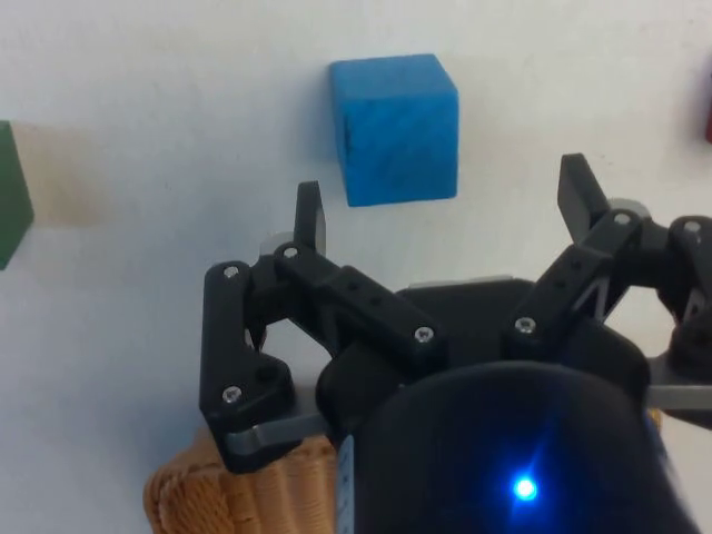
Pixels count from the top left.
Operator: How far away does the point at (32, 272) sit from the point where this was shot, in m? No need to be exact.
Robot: About 0.36 m
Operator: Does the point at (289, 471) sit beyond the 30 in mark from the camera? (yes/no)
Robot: No
